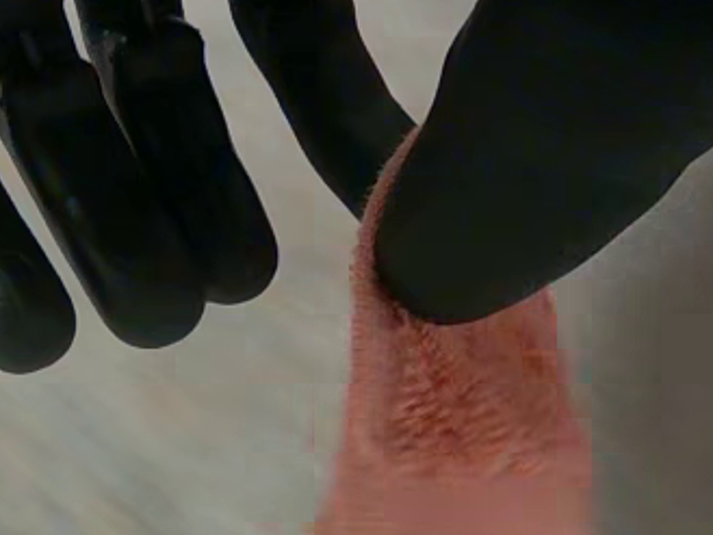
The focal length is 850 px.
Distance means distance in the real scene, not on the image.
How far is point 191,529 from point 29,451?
12.6 centimetres

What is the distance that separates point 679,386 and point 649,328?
41mm

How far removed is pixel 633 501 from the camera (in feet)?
1.797

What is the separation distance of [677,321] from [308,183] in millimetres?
253

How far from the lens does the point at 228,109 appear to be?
59.3 centimetres

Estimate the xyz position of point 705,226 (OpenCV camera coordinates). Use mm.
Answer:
(219, -24, 577)

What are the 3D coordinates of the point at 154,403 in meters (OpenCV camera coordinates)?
(-0.136, 0.092, 0.559)

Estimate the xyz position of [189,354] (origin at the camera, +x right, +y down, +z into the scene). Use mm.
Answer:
(-113, 59, 565)

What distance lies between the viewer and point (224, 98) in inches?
23.42

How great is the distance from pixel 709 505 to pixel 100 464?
392 millimetres

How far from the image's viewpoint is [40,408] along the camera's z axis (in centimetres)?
55.9

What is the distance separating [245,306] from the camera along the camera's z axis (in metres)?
0.570

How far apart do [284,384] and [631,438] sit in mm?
223

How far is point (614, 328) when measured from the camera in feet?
1.858

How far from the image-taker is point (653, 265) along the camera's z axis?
573 millimetres

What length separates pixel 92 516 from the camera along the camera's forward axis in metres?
0.547

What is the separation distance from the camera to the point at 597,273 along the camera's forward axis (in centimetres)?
57.2
